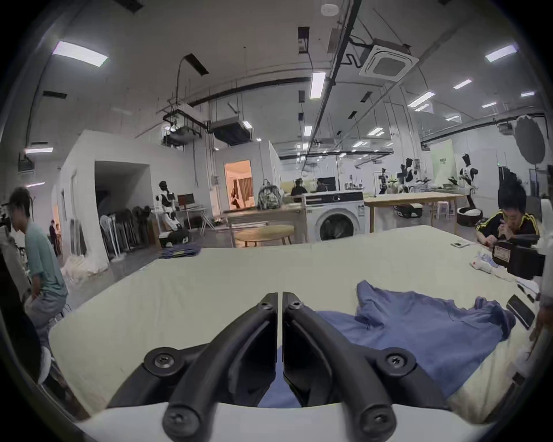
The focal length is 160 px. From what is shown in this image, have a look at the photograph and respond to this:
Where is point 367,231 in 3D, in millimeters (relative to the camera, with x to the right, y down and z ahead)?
(947, 104, 1548)

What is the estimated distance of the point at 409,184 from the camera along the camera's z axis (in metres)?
3.244

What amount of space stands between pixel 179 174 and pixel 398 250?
628.3cm

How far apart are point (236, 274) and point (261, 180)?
5.904 m

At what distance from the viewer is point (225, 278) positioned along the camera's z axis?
65.2 cm

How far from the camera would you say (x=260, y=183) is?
20.660ft

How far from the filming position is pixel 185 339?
1.012ft

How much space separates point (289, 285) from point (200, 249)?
0.712m

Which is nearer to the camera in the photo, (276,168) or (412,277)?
(412,277)

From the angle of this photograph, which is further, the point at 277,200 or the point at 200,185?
the point at 200,185

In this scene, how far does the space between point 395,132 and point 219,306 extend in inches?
300.90

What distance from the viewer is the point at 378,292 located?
0.411 meters

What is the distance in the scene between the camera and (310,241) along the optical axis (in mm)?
1544

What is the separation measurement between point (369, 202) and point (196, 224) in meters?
5.197

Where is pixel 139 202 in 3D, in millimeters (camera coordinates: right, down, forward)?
(-4251, -594, 3924)

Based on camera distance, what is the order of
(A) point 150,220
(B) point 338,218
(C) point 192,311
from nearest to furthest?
(C) point 192,311
(B) point 338,218
(A) point 150,220

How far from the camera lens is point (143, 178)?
12.442 ft

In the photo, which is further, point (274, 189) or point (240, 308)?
point (274, 189)

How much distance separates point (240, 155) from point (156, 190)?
11.372 ft

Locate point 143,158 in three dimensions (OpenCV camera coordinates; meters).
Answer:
(-3.833, -1.829, 3.474)

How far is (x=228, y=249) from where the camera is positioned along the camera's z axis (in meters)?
1.069

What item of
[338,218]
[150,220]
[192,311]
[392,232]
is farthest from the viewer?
[150,220]

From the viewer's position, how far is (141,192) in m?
3.867
